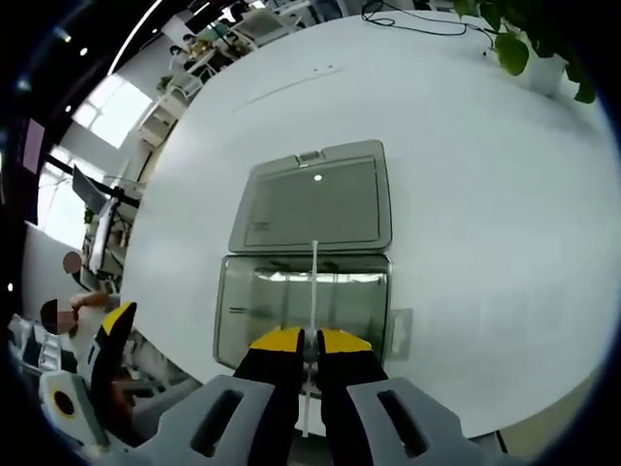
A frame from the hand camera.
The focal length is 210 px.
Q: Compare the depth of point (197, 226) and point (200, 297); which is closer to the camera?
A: Point (200, 297) is in front.
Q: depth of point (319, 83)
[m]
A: Somewhere near 0.305 meters.
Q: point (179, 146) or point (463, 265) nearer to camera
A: The closer one is point (463, 265).
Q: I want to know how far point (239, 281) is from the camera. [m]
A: 0.209 meters.
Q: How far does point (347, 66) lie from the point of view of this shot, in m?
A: It's 0.296 meters away.
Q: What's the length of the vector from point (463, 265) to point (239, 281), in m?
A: Somewhere around 0.223 meters.
